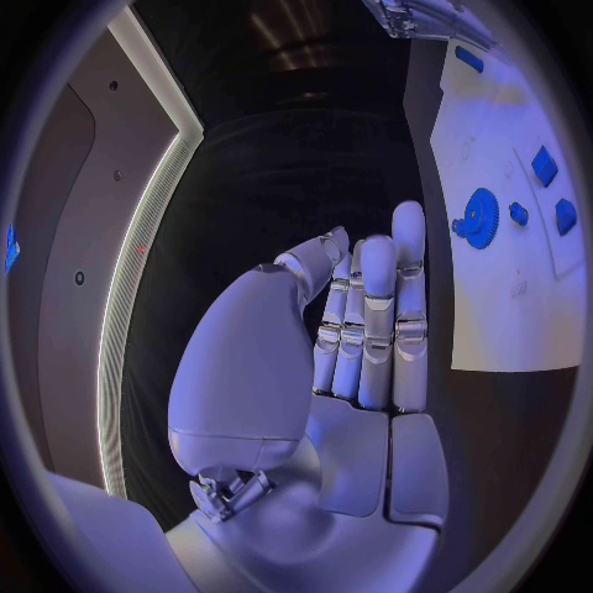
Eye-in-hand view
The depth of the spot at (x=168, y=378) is 30.7 inches.
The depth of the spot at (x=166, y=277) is 36.5 inches.
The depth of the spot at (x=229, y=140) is 42.6 inches.
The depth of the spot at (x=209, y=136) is 48.3 inches.
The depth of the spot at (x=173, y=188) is 45.5 inches.
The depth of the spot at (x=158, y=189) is 42.3 inches.
